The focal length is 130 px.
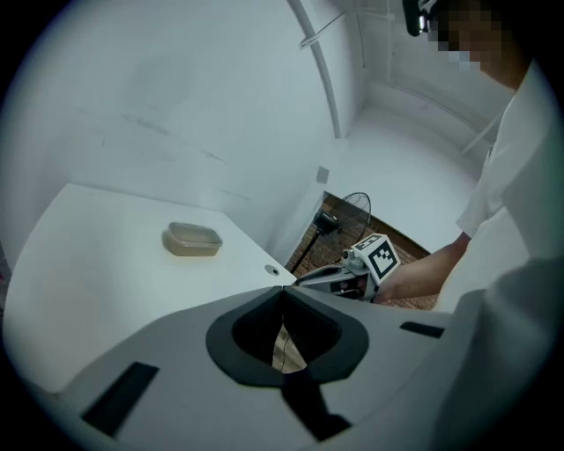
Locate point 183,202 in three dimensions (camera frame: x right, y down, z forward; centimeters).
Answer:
(-49.8, -11.7, 57.8)

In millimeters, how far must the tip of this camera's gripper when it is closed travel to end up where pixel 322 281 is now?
141

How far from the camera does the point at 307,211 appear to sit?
5.849 ft

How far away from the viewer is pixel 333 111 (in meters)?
1.05

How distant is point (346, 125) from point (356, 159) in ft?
1.50

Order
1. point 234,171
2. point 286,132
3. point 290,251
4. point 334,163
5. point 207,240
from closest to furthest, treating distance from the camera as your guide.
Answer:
point 207,240, point 234,171, point 286,132, point 334,163, point 290,251

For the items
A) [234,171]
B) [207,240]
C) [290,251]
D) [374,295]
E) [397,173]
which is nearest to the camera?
[374,295]

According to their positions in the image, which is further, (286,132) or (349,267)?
(286,132)

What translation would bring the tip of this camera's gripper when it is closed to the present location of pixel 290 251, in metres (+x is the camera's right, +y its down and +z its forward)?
(0.113, 0.344, 1.874)

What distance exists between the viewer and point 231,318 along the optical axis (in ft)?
0.19

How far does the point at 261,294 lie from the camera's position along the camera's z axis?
0.09 meters

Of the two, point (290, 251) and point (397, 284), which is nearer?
point (397, 284)

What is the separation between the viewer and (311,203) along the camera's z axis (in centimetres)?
174.6

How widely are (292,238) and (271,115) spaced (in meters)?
1.51

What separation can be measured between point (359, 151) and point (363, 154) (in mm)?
76

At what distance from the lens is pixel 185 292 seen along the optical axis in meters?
0.24

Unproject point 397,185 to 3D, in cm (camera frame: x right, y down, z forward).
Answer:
(133.0, -46.1, 121.5)

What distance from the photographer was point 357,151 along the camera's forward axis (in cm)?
144.5

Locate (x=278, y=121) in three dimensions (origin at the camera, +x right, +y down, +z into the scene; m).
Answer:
(-0.022, -0.680, 0.736)

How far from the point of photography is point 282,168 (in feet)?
3.39

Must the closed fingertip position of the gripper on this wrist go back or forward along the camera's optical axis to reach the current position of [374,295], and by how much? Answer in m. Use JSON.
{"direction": "forward", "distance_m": 0.092}

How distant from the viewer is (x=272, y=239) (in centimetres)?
156.9

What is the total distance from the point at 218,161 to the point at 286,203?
2.818ft

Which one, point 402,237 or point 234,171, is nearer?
point 234,171

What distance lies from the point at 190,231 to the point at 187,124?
0.45 m

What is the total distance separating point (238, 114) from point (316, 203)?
4.669ft

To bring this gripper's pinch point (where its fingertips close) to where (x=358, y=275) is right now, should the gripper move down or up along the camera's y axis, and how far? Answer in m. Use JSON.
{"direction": "down", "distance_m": 0.036}
